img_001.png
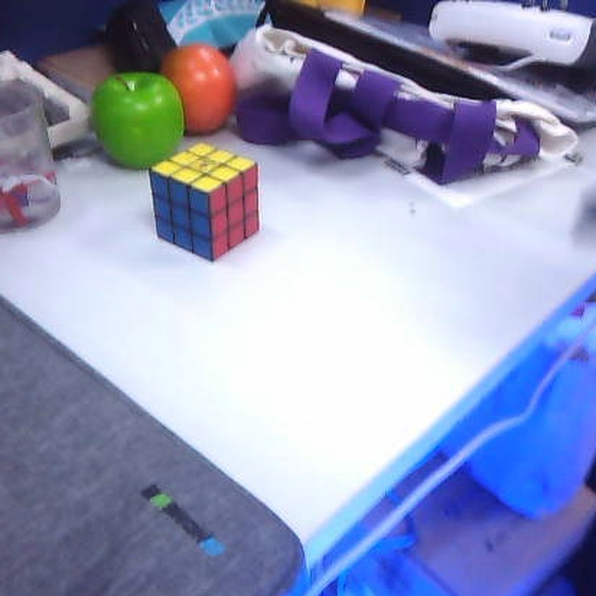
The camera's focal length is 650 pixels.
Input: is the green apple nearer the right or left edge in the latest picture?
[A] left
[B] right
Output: A
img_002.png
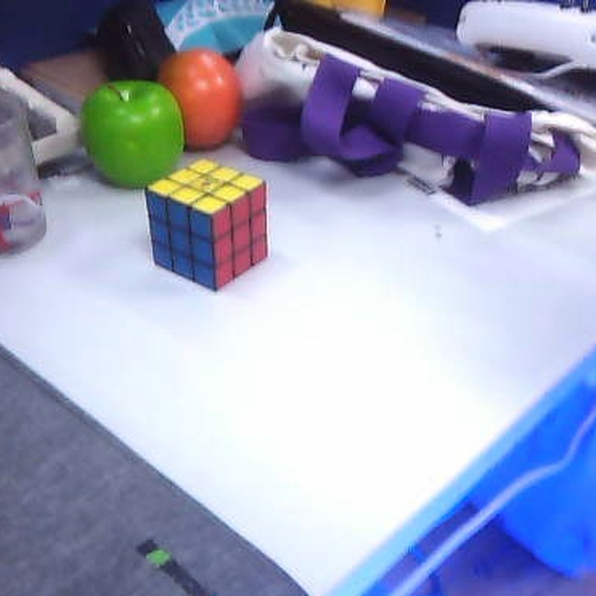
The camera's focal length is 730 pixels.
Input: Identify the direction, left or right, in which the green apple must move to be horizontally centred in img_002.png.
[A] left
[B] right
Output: B
